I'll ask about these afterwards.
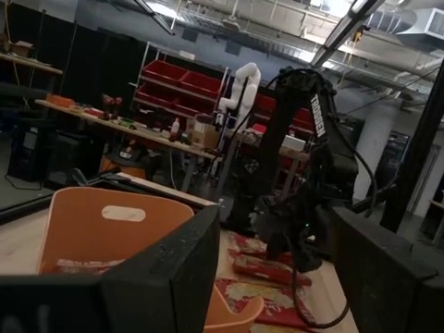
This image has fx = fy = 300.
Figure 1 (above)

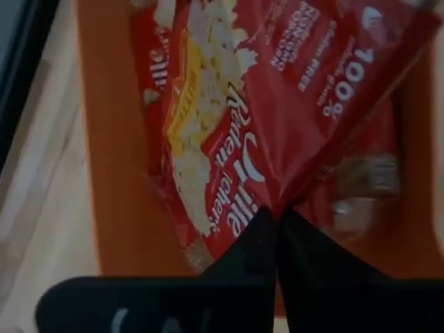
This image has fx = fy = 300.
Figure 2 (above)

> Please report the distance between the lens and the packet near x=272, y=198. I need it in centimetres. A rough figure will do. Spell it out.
ten centimetres
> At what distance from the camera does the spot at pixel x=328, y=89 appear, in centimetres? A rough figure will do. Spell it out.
nine centimetres
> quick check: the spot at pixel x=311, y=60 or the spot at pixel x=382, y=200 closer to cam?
the spot at pixel x=311, y=60
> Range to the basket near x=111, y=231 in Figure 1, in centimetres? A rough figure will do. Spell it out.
forty-five centimetres
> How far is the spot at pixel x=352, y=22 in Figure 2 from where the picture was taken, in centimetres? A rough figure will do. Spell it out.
nine centimetres
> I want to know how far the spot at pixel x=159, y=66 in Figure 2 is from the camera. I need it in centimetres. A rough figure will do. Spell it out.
twenty centimetres
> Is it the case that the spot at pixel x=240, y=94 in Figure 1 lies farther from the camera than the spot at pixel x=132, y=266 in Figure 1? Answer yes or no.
yes
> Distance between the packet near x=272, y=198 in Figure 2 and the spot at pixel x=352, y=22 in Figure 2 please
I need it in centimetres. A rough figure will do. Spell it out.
six centimetres
